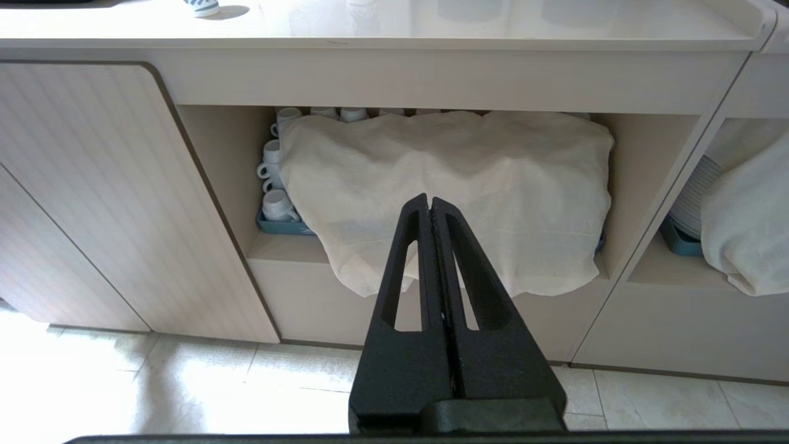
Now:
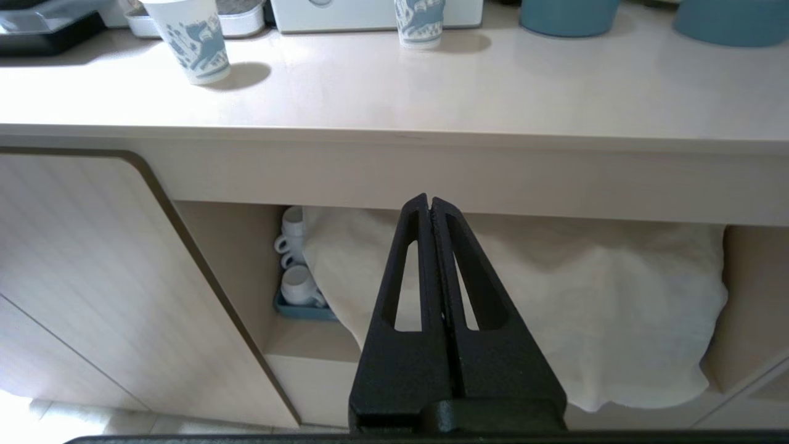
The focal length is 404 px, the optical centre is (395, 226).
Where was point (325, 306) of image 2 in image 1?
[299, 221]
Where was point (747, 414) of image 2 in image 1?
[631, 300]
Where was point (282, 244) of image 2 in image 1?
[263, 170]
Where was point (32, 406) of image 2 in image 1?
[49, 330]
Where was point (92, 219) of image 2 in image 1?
[116, 122]
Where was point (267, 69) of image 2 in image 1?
[246, 8]
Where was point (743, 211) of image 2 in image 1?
[572, 98]
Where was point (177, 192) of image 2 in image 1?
[181, 97]
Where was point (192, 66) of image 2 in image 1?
[192, 3]
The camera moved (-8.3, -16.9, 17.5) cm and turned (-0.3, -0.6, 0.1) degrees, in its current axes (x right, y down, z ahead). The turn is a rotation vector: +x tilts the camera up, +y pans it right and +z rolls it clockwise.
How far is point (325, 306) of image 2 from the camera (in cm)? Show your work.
Same point in image 1: (299, 221)
Lens distortion: small
Corrected for the turn = (299, 221) rotated by (0.3, 0.6, -0.1) degrees = (303, 219)
Disparity in y = 219 - 306 = -87 px
Pixels from centre = 219 - 226 = -7 px
Depth = (focal length * move down - pixels from centre * move ahead) / disparity = (404 * (-16.9) - (-7) * 17.5) / (-87) = (-6827.6 - (-122.5)) / (-87) = -6705.1 / (-87) = 77.1 cm
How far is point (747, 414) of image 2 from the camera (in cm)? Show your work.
Same point in image 1: (631, 300)
Lens distortion: small
Corrected for the turn = (631, 300) rotated by (0.3, 0.6, -0.1) degrees = (637, 298)
Disparity in y = 298 - 414 = -116 px
Pixels from centre = 298 - 226 = 72 px
Depth = (focal length * move down - pixels from centre * move ahead) / disparity = (404 * (-16.9) - 72 * 17.5) / (-116) = (-6827.6 - 1260) / (-116) = -8087.6 / (-116) = 69.7 cm
